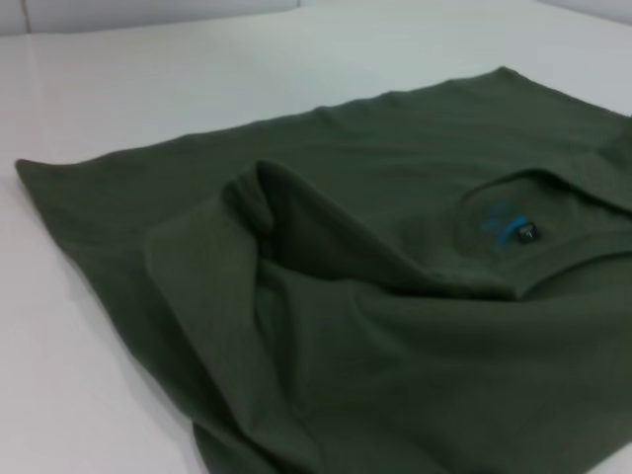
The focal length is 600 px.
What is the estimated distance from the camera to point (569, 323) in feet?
1.030

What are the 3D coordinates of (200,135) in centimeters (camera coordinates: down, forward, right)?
(-9.0, 51.4, -9.3)

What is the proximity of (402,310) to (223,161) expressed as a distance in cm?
22.7

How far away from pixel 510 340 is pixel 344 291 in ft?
0.280

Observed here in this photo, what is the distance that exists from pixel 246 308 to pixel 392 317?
7.3 centimetres

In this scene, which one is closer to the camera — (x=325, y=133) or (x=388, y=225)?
(x=388, y=225)

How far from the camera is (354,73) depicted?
0.671 m

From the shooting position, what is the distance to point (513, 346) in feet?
0.969

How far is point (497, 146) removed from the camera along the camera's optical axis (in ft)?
1.651

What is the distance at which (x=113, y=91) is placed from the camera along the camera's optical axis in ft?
1.979

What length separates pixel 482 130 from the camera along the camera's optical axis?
1.750ft

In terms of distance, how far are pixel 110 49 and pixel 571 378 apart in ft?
2.096

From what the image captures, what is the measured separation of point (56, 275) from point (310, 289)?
0.482 ft

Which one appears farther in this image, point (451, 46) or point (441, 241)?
point (451, 46)

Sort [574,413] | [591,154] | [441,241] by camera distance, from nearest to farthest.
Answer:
[574,413], [441,241], [591,154]

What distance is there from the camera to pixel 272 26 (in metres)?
0.836

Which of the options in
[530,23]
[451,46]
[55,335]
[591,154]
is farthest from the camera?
[530,23]

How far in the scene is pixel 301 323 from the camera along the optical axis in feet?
0.977

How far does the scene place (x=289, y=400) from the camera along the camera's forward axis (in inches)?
10.52

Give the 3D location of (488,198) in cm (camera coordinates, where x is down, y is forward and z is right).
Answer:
(-3.0, 42.5, 12.5)

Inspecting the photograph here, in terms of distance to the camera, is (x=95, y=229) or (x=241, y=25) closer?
(x=95, y=229)

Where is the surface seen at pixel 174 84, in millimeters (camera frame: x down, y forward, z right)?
(-162, 625, -140)

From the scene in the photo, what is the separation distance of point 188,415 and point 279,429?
0.041 metres
